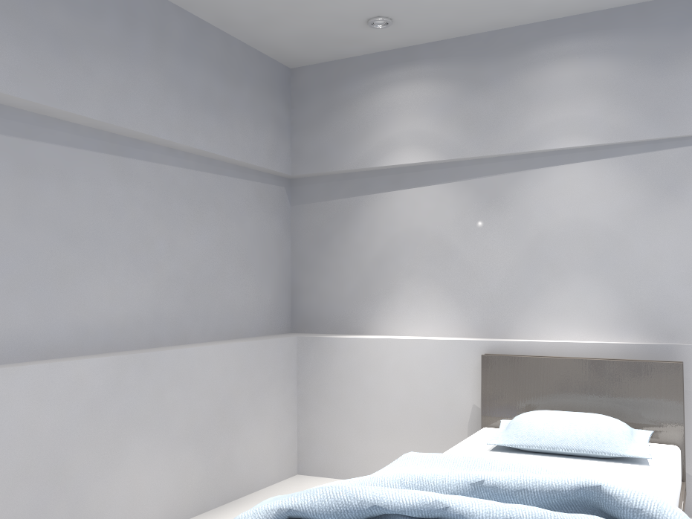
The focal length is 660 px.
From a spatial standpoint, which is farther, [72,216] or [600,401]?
[600,401]

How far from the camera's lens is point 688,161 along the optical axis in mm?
3511

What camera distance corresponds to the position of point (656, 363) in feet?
11.0

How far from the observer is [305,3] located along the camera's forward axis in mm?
3580

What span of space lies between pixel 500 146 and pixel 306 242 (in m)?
1.49

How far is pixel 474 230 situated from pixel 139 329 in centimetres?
204

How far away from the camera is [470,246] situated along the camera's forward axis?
407cm

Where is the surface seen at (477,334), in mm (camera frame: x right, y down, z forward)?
(803, 457, 4024)

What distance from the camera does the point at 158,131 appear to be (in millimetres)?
3427

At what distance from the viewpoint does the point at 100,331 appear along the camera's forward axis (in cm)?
321

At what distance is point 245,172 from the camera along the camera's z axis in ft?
14.0

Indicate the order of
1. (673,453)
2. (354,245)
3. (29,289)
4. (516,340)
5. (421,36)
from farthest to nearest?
(354,245), (421,36), (516,340), (673,453), (29,289)

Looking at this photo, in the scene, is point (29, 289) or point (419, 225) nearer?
point (29, 289)

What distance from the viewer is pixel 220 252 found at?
13.2 ft

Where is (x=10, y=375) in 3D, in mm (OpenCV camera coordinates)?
(-1359, 468, 2654)

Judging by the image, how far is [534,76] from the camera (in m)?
3.86

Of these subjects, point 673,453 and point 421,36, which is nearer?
point 673,453

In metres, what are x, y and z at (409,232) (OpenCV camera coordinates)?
(0.41, -0.18, 4.27)

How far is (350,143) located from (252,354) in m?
1.53

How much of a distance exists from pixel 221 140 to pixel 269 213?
74cm

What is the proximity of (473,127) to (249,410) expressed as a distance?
2.17 metres

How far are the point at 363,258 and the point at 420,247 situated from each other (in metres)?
0.42

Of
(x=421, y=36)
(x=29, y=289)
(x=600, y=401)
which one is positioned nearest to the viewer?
(x=29, y=289)
